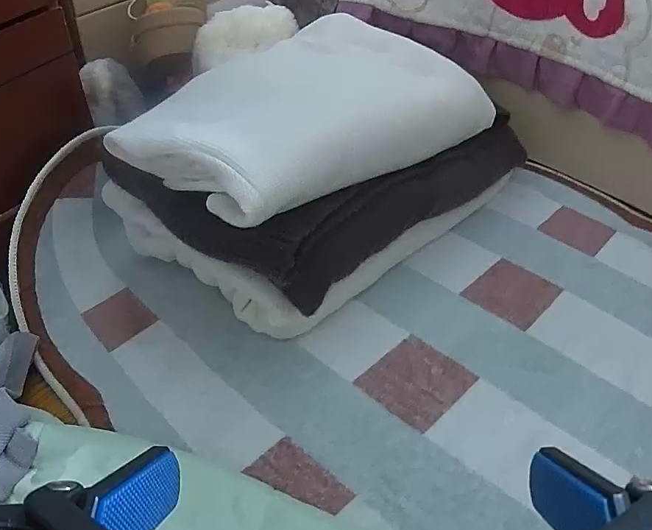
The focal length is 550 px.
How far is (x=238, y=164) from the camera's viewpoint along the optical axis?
0.352 metres

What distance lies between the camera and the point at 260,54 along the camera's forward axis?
481 millimetres

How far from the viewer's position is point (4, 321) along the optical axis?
1.518ft

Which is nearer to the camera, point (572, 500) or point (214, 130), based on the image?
point (572, 500)

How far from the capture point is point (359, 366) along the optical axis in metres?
0.403

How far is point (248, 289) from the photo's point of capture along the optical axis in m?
0.410

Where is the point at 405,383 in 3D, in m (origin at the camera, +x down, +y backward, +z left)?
(0.086, -0.389, -0.057)

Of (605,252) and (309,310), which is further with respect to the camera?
(605,252)

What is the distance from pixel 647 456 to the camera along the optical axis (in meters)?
0.322

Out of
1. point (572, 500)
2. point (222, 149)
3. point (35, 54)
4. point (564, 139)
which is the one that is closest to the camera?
point (572, 500)

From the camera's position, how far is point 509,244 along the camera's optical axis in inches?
19.70

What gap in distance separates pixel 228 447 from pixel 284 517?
0.086 m

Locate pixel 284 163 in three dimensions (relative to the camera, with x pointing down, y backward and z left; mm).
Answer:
(-67, -359, 27)

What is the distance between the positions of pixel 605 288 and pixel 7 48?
0.586m

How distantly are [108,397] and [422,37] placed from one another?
535 millimetres

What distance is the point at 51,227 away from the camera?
51.4 cm

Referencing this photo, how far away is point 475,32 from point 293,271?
0.412m

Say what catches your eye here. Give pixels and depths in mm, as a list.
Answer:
- checked rug (416, 340): 418 mm
